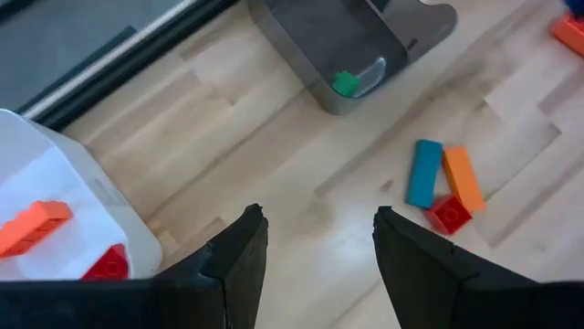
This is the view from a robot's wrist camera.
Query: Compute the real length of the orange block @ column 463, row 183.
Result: 7.1 cm
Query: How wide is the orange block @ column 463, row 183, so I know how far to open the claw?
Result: 2.8 cm
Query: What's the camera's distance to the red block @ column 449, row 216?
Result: 30.8 cm
